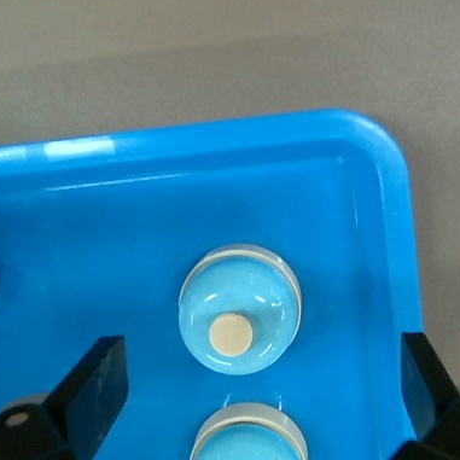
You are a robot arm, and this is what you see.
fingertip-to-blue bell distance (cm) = 5.6
